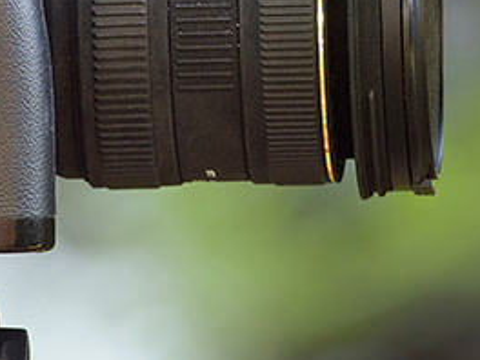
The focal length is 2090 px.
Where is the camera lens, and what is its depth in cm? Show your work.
Location: (250, 22)
Endpoints: (50, 30), (439, 15)
Size in the image = √((439 − 50)² + (30 − 15)²) = 389 px
Physical size ≈ 9.5 cm
Depth = focal length × physical size ÷ size in the image = 2090 × 9.5 ÷ 389 = 51.0 cm
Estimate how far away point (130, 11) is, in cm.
50.7
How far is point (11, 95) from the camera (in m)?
0.461
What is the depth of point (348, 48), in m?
0.519
